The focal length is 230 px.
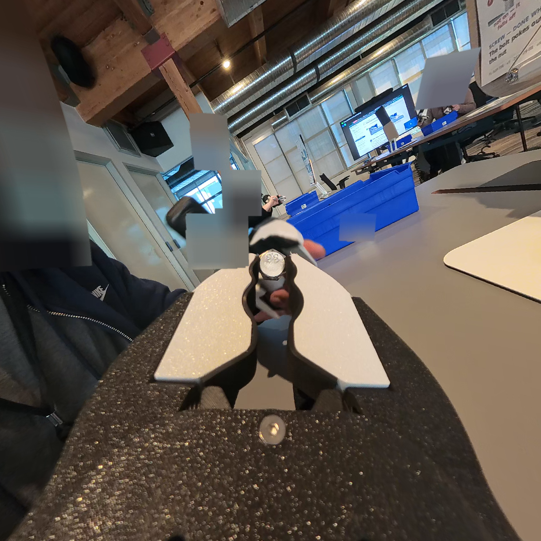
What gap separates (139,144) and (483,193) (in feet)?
15.19

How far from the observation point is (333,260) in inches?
19.13

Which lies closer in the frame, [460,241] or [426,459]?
[426,459]

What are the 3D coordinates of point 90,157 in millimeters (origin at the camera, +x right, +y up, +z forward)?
(-2089, 1311, 2631)

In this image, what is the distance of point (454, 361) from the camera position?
0.17m

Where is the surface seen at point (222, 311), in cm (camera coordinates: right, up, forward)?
(-1.8, -1.6, 8.6)

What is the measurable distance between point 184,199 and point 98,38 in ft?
12.66

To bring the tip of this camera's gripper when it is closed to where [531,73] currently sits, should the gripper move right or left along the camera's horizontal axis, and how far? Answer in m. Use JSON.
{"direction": "right", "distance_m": 0.234}

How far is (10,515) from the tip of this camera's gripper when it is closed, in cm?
29.7

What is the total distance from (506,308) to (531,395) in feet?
0.26

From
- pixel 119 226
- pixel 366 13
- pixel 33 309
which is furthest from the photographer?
pixel 366 13

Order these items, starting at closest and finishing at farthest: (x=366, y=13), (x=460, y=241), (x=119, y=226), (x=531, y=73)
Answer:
1. (x=531, y=73)
2. (x=460, y=241)
3. (x=119, y=226)
4. (x=366, y=13)

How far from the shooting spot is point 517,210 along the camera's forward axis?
30.3cm

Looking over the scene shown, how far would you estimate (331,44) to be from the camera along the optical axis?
3.89 m

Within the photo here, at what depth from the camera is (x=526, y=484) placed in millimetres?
101

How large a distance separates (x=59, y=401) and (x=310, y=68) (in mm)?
5909

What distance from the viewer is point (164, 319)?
0.08m

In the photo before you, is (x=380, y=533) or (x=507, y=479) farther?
(x=507, y=479)

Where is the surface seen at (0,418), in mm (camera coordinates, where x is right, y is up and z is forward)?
(-248, -136, 209)

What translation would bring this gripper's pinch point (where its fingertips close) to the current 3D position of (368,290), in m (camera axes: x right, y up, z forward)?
(0.134, -0.035, 0.166)

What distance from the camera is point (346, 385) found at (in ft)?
0.21

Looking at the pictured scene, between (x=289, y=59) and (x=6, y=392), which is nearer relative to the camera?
(x=6, y=392)

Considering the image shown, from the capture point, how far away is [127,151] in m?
3.38

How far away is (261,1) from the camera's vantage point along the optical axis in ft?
6.99

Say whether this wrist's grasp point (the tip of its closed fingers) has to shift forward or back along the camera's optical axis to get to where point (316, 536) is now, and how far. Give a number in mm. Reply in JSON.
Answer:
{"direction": "back", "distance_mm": 107}
